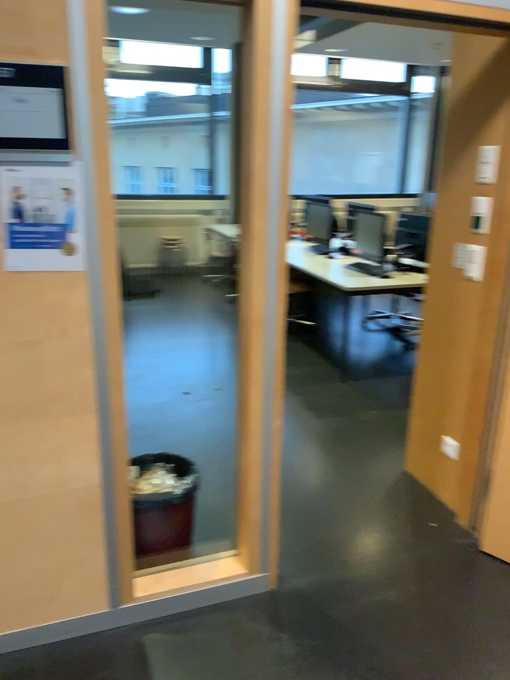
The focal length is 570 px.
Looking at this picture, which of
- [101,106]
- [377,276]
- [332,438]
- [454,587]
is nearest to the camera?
[101,106]

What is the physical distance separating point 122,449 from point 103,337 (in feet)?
1.31

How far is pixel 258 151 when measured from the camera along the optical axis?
170 centimetres

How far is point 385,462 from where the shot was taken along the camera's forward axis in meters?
3.10

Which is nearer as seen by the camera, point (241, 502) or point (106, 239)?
point (106, 239)

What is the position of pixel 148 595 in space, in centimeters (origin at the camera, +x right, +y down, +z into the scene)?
(-38, 94, 202)

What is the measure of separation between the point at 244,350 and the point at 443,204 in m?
1.26

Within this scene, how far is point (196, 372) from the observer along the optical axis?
428 cm

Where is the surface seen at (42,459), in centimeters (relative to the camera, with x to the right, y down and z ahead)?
(-65, 39, 173)

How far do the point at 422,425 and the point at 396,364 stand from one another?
1.88 metres

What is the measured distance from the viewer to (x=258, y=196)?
1732 mm

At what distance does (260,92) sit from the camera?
64.8 inches

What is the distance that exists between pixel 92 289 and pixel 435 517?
1884 millimetres

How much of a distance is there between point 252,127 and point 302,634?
1.68 meters

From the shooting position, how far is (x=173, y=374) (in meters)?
4.24

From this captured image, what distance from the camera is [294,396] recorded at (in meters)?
3.94

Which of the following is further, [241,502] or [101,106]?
[241,502]

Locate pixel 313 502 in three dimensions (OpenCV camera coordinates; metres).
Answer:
(0.29, 0.82, 2.73)

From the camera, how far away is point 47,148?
149 cm

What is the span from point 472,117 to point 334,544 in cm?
187

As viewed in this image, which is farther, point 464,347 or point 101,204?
point 464,347

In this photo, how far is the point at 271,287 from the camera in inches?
71.9

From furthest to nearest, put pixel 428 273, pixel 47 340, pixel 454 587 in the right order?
pixel 428 273
pixel 454 587
pixel 47 340
